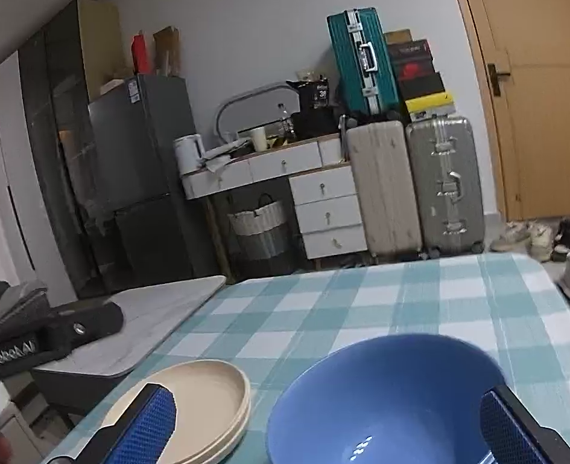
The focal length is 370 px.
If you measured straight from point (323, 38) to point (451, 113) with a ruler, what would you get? Around 96 cm, point to point.
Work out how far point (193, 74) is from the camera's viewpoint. Point (193, 74) sits about 242 cm away.
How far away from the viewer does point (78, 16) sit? Maybe 205 cm.
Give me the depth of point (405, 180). About 178 cm.
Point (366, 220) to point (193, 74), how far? Looks like 161 cm.
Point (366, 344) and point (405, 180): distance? Looks like 162 cm.
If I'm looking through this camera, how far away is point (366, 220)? Roughly 190 cm.
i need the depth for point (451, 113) It's roughly 173 cm from the lens.
